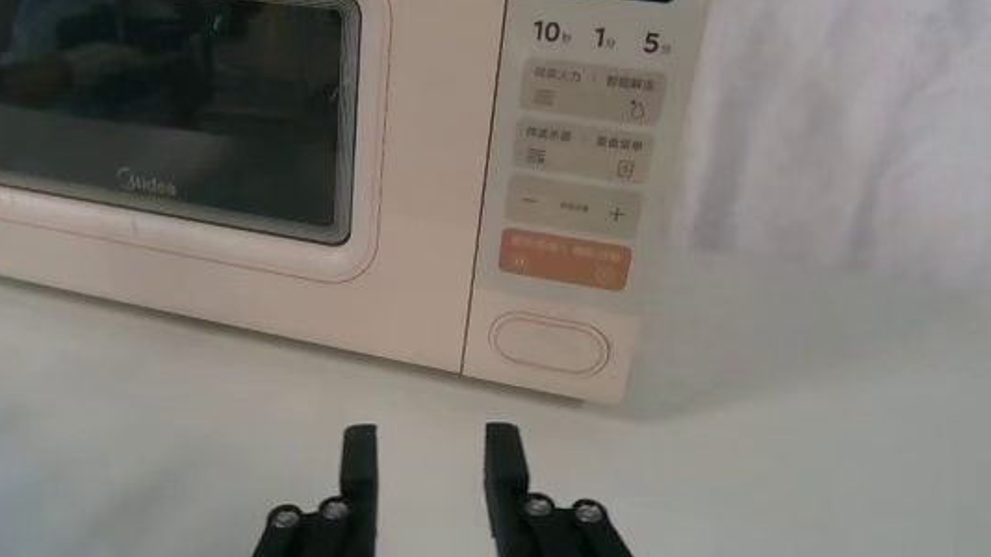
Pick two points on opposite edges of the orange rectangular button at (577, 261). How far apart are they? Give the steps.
True size ≈ 5.8 cm
Endpoints: (502, 249), (628, 270)
Size in pixels = √((628 − 502)² + (270 − 249)²) = 128 px
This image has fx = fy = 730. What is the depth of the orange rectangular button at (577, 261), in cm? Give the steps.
Depth = focal length × true size / size in pixels = 730 × 5.8 / 128 = 33.1 cm
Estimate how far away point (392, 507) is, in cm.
31.0
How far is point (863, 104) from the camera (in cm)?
58.1
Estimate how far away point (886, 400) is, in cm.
40.9
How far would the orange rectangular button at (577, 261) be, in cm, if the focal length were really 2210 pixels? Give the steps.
Depth = focal length × true size / size in pixels = 2210 × 5.8 / 128 = 100.1 cm
